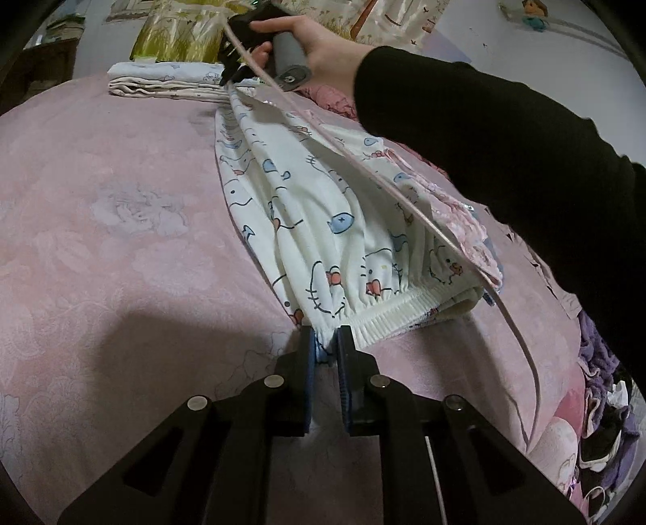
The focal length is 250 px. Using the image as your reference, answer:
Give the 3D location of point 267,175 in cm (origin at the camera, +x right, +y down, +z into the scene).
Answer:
(-4.1, -7.1, 17.7)

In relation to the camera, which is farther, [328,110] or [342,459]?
[328,110]

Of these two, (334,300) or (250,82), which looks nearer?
(334,300)

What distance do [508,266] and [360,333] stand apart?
16.54 inches

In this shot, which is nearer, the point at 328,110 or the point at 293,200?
the point at 293,200

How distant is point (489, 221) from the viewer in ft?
2.045

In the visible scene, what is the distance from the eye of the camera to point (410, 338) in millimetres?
144

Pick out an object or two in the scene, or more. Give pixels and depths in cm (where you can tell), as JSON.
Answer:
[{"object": "pink bed", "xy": [120, 201], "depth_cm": 12.1}, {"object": "black sleeve", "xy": [484, 141]}]

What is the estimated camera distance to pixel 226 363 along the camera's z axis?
0.092 metres

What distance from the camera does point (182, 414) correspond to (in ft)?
0.189

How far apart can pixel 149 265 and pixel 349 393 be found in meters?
0.110

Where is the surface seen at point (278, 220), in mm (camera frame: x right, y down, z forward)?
(-28, -32, 158)

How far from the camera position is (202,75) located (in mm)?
328

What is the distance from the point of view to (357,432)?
65mm

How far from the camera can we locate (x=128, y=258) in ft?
0.327

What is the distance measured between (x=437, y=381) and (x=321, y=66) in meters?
0.247

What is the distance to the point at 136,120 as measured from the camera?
8.17 inches
